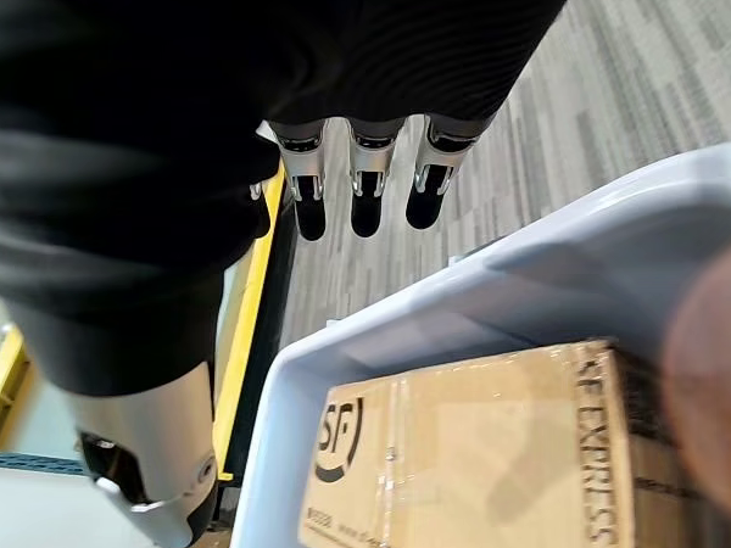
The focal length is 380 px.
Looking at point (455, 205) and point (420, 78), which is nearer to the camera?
point (420, 78)

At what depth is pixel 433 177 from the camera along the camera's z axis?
136mm

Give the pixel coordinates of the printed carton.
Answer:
(487, 456)

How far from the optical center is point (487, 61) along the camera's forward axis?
75 millimetres

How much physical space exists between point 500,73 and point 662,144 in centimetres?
60.4

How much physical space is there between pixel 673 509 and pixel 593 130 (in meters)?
0.65

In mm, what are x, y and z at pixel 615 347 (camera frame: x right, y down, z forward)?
(81, 24, 127)

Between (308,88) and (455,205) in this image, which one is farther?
(455,205)

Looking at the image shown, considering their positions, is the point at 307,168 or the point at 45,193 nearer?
the point at 45,193

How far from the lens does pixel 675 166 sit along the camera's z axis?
92 mm

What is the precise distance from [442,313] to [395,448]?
0.08 metres

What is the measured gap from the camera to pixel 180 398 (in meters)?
0.06

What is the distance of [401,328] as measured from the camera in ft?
0.62

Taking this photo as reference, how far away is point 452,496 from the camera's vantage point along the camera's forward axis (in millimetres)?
153

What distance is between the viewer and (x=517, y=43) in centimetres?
7.2

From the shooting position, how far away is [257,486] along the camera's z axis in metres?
0.29

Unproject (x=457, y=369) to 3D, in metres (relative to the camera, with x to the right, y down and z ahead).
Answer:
(0.042, 0.044, 0.175)
